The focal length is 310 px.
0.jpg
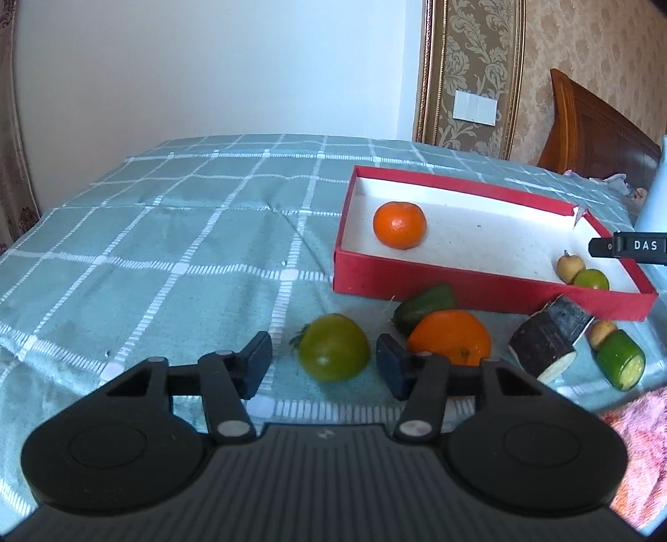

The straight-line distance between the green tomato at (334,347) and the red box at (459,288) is 3.9 inches.
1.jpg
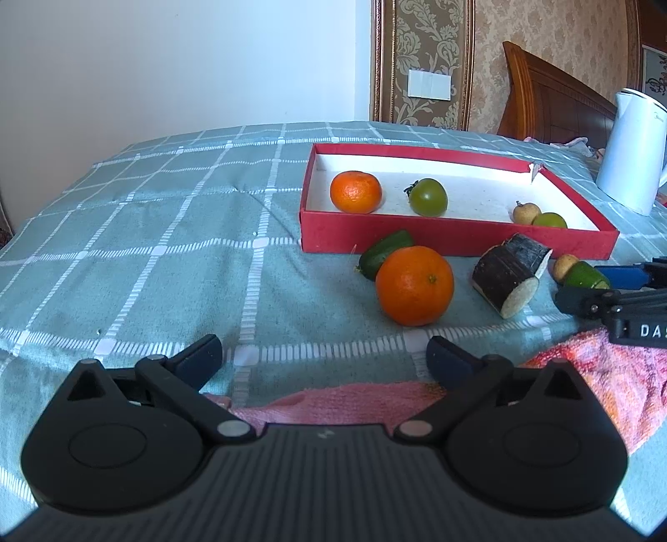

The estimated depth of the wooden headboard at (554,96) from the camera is 37.5 inches.
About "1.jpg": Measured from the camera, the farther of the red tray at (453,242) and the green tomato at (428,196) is the green tomato.
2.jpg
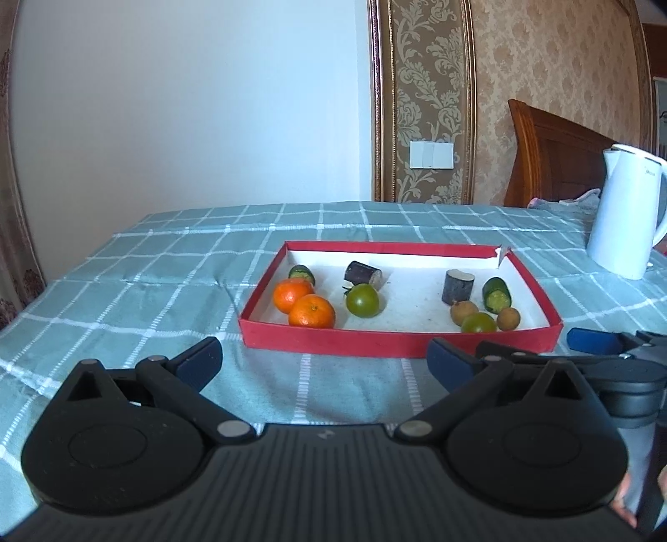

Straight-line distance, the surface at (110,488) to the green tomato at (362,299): 11.0 inches.
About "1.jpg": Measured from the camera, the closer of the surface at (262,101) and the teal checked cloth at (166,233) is the teal checked cloth at (166,233).
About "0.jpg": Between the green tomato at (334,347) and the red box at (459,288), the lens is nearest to the green tomato.
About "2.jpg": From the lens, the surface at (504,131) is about 39.7 inches away.
